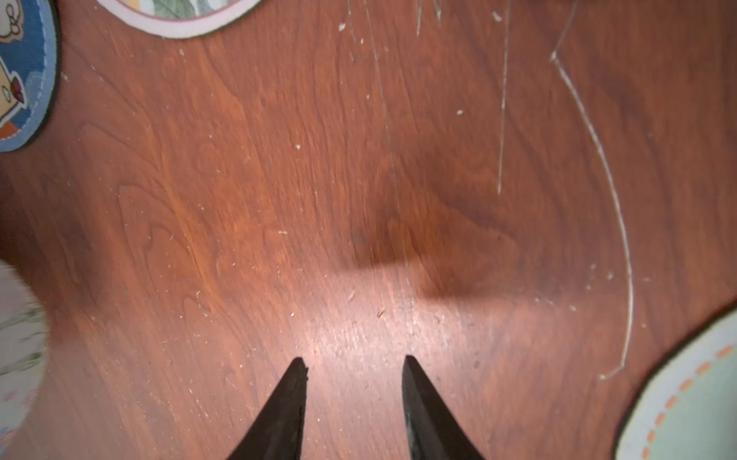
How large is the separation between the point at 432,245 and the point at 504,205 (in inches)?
1.19

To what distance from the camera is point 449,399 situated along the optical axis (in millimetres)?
121

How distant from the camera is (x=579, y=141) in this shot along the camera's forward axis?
0.282ft

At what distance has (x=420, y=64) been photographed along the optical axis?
94 mm

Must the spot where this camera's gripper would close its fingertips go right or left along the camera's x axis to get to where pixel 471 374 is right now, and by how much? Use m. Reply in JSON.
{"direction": "right", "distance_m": 0.050}

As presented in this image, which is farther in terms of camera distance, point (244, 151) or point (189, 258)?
point (189, 258)

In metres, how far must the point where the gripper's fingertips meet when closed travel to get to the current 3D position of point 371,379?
0.043

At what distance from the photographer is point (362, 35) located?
0.318 feet

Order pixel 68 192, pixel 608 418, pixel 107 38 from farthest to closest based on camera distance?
1. pixel 68 192
2. pixel 107 38
3. pixel 608 418

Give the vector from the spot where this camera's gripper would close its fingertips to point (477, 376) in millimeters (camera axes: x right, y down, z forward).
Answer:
(53, 12, 19)

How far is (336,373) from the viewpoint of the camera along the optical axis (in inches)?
5.39

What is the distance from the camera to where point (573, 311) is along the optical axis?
0.322 feet

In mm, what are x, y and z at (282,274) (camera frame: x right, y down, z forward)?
(-38, 23, 133)

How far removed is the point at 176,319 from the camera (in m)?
0.165

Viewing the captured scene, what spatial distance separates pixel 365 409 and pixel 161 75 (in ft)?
0.620

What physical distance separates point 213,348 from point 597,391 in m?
0.194

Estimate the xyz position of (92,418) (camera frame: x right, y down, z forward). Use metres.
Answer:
(-0.233, 0.159, 0.227)

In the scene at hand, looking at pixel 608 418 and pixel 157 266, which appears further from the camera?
pixel 157 266

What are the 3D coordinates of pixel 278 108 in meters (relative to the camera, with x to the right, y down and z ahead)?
(-0.035, -0.048, 0.113)

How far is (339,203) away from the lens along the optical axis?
4.52 inches

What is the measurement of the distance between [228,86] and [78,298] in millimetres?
198

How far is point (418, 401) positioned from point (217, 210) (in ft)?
0.401

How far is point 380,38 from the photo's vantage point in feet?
0.313

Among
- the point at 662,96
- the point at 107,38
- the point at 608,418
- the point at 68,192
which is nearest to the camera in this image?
the point at 662,96

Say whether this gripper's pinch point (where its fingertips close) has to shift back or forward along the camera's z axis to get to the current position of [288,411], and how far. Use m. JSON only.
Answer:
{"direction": "back", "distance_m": 0.025}

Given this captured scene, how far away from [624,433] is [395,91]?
6.07 inches

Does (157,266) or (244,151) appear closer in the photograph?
(244,151)
